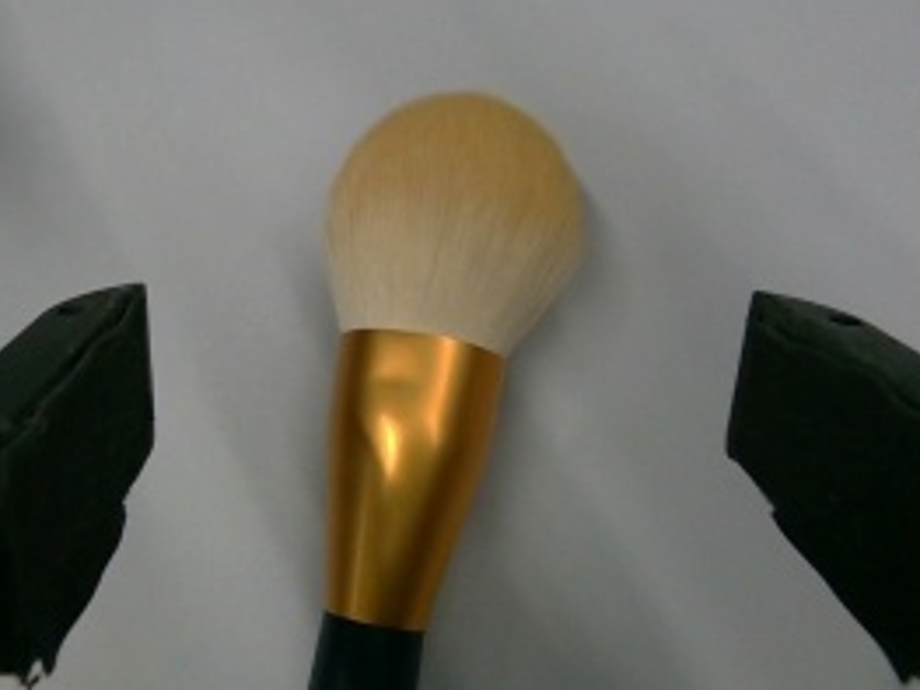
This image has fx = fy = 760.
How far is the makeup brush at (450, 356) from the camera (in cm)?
13.3
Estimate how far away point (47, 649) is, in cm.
6.9
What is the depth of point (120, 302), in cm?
8.8
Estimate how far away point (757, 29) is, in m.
0.178
